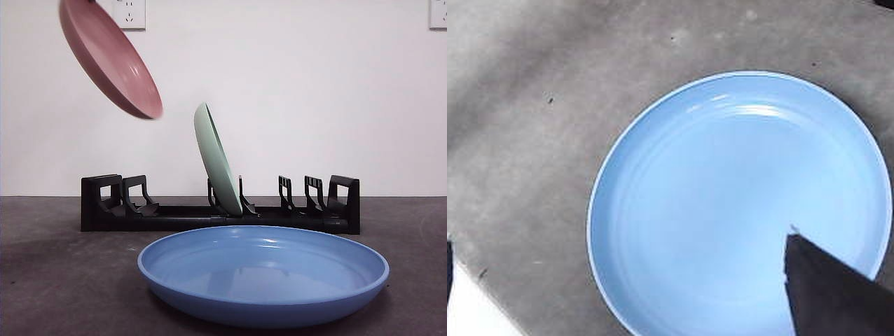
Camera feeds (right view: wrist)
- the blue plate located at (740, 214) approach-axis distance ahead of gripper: 244 mm.
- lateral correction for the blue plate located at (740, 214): Right.
